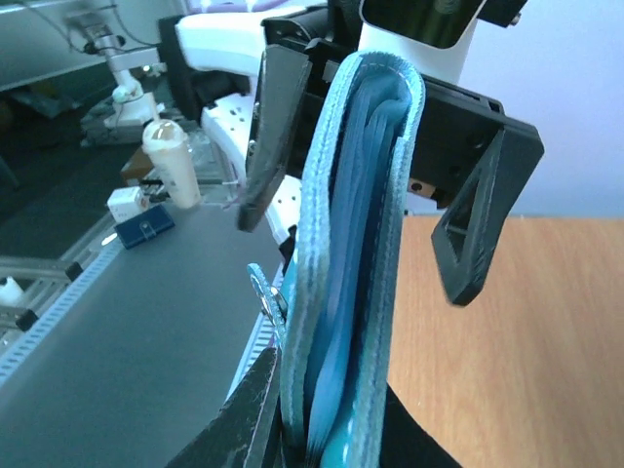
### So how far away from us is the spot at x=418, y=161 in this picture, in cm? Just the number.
19.0

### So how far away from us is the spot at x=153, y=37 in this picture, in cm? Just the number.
78.1

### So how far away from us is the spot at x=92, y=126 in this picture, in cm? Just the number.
384.1

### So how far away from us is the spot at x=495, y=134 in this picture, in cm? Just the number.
16.8

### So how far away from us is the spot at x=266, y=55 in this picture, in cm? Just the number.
15.5

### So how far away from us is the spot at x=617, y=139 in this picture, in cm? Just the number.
62.6

